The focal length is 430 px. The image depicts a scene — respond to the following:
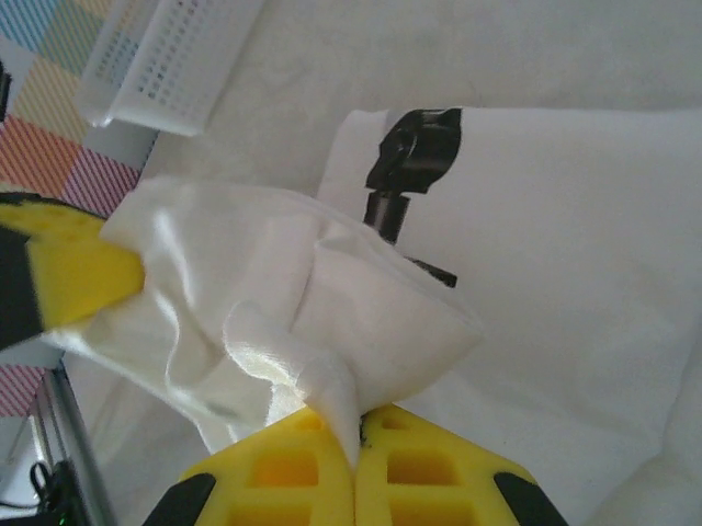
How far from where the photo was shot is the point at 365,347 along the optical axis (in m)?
0.09

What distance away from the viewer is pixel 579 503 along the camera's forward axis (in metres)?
0.17

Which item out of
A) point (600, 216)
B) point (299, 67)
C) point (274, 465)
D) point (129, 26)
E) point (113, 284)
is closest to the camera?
point (274, 465)

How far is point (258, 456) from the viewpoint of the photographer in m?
0.07

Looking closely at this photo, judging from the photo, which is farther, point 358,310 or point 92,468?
point 92,468

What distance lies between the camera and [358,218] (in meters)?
0.30

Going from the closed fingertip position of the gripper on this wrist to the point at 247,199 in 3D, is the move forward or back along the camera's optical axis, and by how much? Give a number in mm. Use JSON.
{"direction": "forward", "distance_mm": 48}

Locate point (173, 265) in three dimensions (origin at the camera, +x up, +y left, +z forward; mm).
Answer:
(0, 62, 155)

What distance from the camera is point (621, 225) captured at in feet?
0.61

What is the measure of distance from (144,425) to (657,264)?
1.428ft

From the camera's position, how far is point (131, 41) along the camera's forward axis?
603 mm

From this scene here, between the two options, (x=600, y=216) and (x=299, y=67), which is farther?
(x=299, y=67)

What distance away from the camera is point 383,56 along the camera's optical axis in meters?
0.33

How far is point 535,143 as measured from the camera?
0.740ft

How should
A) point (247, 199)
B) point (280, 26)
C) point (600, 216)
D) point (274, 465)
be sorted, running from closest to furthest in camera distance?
point (274, 465)
point (247, 199)
point (600, 216)
point (280, 26)

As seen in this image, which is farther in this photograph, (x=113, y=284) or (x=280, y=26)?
(x=280, y=26)

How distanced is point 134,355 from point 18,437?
688mm

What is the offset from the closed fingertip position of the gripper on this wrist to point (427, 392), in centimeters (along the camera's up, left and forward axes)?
(-3.2, -4.1, 13.3)

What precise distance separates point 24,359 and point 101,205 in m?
0.26

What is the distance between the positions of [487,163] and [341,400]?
0.656 ft

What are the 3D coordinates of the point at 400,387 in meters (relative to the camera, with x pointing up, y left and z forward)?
(-0.024, -0.011, 0.085)

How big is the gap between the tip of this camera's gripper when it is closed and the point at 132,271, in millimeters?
124

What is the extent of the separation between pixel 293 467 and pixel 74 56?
0.71 m

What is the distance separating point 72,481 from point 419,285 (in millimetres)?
558

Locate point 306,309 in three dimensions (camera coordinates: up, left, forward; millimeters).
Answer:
(-10, 9, 98)

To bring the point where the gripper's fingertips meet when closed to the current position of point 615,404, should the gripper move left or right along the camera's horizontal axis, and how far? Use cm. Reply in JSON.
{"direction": "right", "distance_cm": 10.6}

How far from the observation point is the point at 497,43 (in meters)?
0.26
